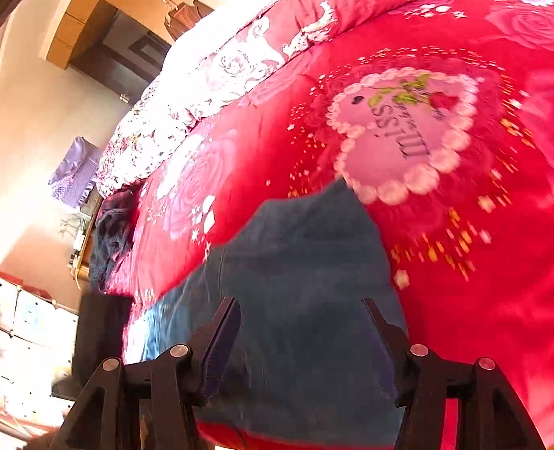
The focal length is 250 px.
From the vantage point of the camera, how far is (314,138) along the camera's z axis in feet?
1.091

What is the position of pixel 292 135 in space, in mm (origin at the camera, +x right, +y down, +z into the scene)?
(23, -139, 366)

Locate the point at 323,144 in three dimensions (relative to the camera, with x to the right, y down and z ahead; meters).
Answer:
(0.061, -0.109, 0.317)

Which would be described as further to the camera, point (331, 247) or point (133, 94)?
point (133, 94)

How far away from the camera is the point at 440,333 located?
14.3 centimetres

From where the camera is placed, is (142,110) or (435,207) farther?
(142,110)

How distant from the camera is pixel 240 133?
49.2 centimetres

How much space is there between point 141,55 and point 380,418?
13.634ft

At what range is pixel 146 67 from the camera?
2670mm

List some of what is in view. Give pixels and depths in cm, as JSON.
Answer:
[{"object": "bedspread", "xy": [491, 263], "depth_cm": 13.4}, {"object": "pants", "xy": [302, 303], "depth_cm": 19.7}, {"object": "dark garment", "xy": [113, 235], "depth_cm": 75.6}]

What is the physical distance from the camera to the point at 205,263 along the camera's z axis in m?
0.317

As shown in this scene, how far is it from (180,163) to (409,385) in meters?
0.731

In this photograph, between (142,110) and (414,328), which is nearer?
(414,328)

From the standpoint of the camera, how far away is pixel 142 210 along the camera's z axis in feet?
2.626

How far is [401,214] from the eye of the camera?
8.06 inches

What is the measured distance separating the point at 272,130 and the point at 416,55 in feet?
0.907

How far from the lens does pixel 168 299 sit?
1.142 feet

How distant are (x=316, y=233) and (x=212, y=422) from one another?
0.260m
